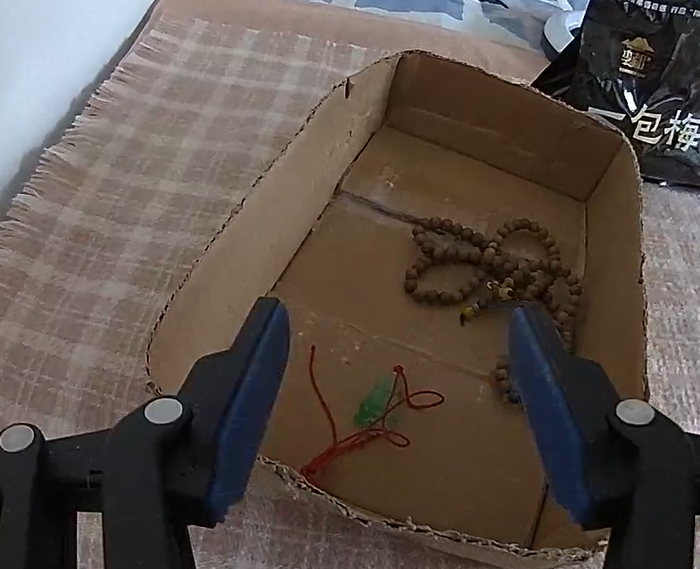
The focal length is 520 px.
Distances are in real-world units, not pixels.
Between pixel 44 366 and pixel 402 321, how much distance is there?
178mm

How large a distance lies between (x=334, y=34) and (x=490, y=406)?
0.346 meters

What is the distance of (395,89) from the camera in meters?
0.327

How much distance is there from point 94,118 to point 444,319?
26.6 cm

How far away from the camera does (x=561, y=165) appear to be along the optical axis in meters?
0.317

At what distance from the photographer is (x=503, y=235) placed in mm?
284

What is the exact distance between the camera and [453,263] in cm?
28.0

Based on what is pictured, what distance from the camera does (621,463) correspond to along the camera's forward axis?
0.225ft

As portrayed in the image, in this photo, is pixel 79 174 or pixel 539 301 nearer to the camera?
pixel 539 301

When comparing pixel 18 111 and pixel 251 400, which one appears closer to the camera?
pixel 251 400

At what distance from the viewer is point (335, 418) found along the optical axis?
0.222 metres

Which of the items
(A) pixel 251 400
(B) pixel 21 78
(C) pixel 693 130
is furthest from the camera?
(C) pixel 693 130

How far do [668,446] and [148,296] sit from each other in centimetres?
23.8

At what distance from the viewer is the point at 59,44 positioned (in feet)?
0.952

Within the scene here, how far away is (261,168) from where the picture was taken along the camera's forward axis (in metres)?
0.315

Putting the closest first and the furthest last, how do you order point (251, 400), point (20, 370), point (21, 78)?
point (251, 400), point (20, 370), point (21, 78)

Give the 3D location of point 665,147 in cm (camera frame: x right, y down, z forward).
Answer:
(23.8, -9.4, 32.8)

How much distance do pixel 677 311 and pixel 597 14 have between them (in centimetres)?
20.0

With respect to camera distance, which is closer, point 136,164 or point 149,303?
point 149,303

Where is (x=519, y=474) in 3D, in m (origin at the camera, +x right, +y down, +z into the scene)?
(0.073, 0.088, 0.214)

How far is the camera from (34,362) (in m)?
0.216

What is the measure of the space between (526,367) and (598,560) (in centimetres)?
16.6

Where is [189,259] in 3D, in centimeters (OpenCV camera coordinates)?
(-8.5, -1.1, 26.7)
